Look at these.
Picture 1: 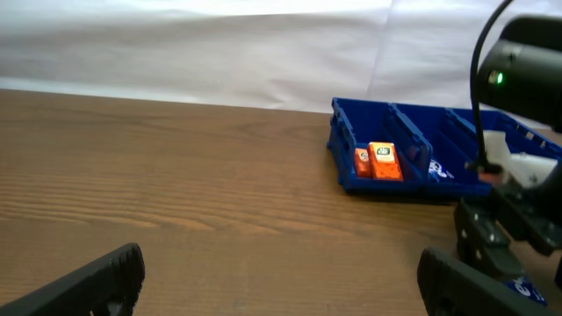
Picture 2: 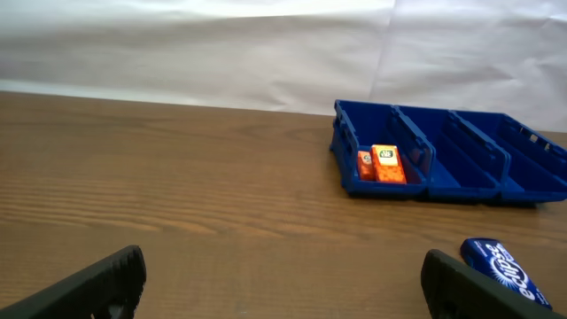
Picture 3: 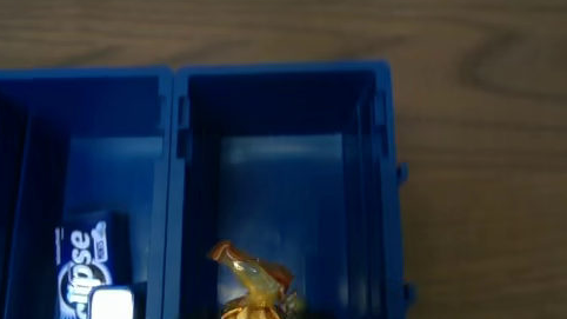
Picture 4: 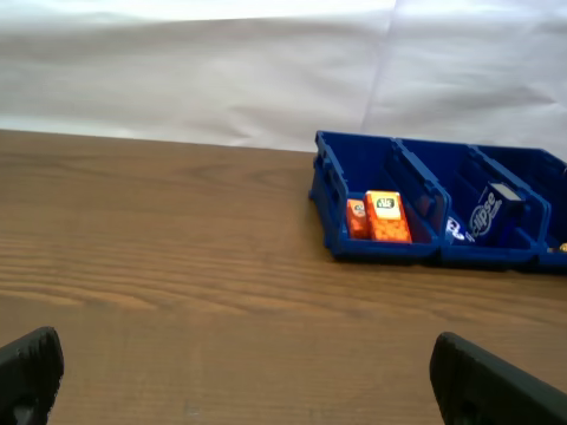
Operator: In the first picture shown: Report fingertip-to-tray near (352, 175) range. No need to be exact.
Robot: Approx. 28 centimeters.
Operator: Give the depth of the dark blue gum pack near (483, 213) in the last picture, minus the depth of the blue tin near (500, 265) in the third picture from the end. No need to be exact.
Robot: 13 centimeters.
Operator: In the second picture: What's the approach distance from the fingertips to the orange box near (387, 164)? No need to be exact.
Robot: Approx. 28 centimeters.
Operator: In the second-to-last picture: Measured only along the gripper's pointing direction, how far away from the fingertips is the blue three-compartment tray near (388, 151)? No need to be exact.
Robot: Approx. 9 centimeters.
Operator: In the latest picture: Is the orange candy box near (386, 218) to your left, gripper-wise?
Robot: No.
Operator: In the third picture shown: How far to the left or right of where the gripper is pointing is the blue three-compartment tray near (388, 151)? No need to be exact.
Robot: Right by 6 centimeters.
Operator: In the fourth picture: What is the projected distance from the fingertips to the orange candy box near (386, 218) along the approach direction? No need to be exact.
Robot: Approx. 28 centimeters.
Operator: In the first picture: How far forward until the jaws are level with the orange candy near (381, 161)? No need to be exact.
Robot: Approx. 28 centimeters.
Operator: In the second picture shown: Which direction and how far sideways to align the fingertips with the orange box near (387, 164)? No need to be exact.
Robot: Right by 13 centimeters.
